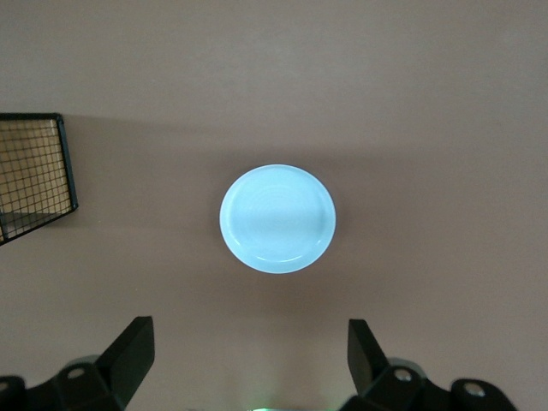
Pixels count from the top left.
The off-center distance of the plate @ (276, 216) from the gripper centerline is 16 mm right.
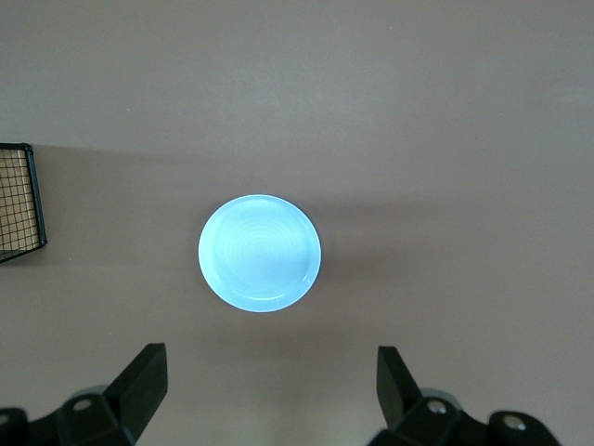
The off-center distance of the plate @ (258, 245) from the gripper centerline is 49 mm left.
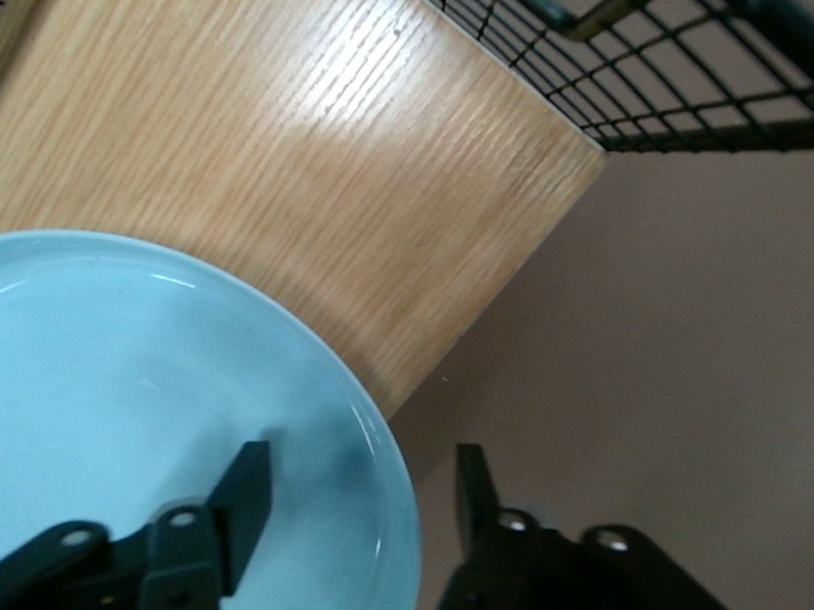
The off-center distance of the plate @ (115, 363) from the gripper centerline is 75 mm left.
